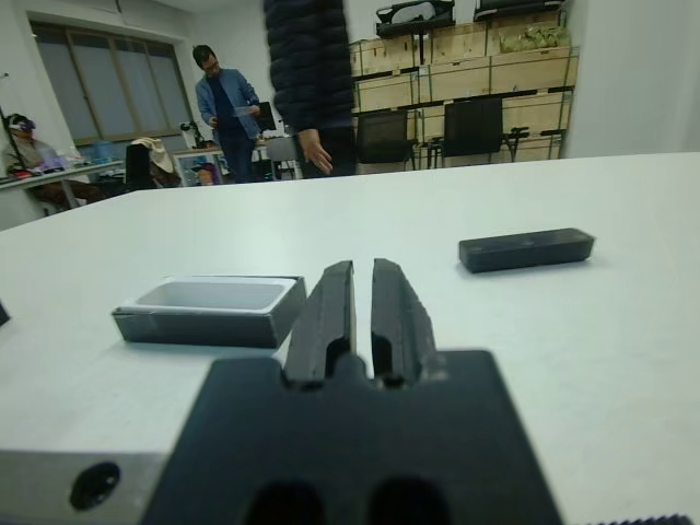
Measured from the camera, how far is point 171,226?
454 mm

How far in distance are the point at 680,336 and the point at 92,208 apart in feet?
2.906

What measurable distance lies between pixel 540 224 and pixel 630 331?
6.44 inches

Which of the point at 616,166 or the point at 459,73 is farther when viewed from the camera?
the point at 459,73

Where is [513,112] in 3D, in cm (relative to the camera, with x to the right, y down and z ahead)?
(108.9, -120.6, 231.4)

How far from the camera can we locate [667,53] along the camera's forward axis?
1.817 meters

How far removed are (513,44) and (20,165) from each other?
3884 mm

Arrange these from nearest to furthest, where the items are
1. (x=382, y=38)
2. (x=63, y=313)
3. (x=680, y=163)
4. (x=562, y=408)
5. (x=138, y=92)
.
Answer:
(x=562, y=408)
(x=63, y=313)
(x=680, y=163)
(x=382, y=38)
(x=138, y=92)

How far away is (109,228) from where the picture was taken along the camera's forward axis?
0.487 meters

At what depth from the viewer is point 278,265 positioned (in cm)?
28.5

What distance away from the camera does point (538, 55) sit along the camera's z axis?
2137 millimetres

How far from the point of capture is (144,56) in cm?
426.8

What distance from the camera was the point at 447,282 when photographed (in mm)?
223

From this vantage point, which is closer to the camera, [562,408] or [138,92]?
[562,408]

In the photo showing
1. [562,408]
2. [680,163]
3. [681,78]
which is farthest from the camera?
[681,78]

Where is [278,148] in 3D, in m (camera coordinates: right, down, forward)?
(-0.727, -1.165, 2.852)

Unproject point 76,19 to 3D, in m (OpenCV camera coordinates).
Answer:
(-3.093, -2.841, 3.328)

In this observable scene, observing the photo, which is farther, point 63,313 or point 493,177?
point 493,177

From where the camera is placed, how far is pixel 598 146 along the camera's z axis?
7.108ft

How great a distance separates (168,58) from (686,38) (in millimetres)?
5695

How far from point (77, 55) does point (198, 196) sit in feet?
15.690

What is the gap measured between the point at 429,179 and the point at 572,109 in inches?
89.60

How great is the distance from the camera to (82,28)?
3570 mm
